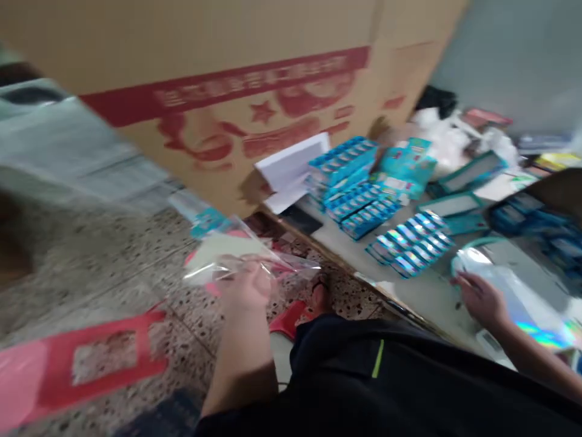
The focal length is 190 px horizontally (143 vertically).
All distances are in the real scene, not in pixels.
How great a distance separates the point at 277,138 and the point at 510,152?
1035mm

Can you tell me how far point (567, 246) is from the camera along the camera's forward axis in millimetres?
443

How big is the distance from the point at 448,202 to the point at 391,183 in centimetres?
25.3

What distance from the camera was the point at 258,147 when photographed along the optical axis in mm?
519

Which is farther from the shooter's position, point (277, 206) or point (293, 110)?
point (277, 206)

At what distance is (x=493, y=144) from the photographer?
0.66 metres

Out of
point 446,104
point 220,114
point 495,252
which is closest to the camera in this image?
point 220,114

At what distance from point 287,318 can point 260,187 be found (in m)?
0.80

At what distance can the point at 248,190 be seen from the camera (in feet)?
2.11

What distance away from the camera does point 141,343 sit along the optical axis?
4.433 feet

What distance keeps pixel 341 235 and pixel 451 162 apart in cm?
60.5

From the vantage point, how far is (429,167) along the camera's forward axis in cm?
64.7

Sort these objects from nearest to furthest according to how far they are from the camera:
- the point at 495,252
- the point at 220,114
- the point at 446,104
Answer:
the point at 220,114, the point at 495,252, the point at 446,104

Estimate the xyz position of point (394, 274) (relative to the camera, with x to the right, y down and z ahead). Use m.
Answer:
(0.331, 0.242, 0.565)

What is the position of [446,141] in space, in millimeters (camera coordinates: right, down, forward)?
(593, -400, 616)

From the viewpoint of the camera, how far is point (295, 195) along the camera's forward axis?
0.68m

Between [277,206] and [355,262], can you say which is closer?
[355,262]

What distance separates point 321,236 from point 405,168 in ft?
1.55

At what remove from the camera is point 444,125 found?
599mm

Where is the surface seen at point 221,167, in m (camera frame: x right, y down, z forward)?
(-0.159, -0.162, 0.529)

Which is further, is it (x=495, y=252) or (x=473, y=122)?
(x=473, y=122)

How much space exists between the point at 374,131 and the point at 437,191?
16.30 inches

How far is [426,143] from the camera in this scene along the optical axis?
0.63 metres
